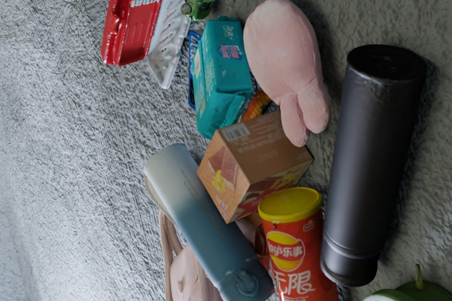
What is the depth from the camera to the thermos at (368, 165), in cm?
59.7
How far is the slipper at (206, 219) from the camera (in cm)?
88.3
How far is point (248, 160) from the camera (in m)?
0.69
